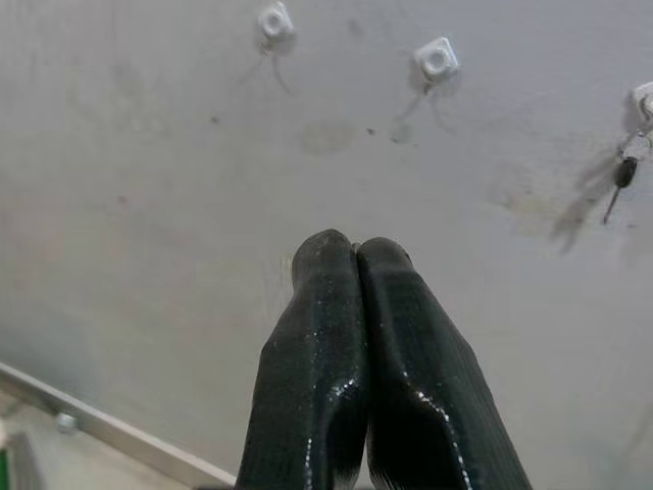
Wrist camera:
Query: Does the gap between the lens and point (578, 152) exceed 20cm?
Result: yep
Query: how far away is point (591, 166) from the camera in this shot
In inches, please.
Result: Approximately 18.9in.
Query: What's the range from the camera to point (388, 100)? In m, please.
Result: Close to 0.532m.
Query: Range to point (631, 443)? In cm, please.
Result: Somewhere near 56.5cm.
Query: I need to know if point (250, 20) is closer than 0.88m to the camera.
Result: yep
